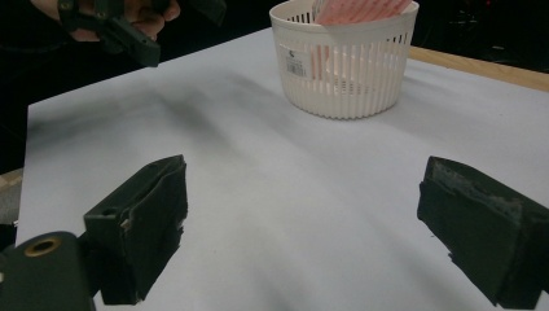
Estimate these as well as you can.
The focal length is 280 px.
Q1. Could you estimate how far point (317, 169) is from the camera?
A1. 0.25 metres

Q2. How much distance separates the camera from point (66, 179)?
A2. 0.29 metres

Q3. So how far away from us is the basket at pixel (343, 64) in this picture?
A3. 0.27 metres

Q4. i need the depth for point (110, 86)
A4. 0.48 metres

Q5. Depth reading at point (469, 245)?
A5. 0.07 metres

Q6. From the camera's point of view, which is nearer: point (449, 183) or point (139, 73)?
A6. point (449, 183)

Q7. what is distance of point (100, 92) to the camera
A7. 0.46 metres

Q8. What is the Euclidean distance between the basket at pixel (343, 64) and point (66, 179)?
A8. 0.30 metres

